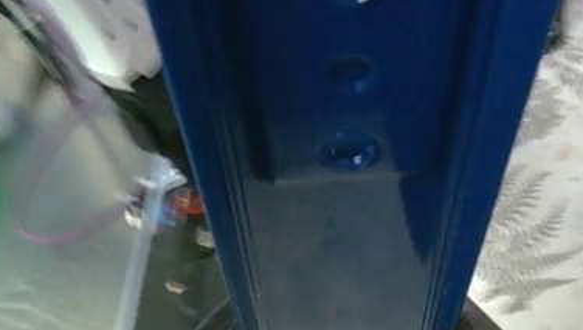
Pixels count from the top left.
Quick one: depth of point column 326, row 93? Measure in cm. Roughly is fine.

7 centimeters.

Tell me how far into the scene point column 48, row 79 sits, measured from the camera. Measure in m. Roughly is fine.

1.01 meters.

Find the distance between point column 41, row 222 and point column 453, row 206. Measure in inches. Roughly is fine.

29 inches.

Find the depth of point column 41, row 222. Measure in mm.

749 millimeters.

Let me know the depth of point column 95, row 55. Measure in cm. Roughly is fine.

52 centimeters.

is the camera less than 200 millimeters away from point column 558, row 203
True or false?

False.

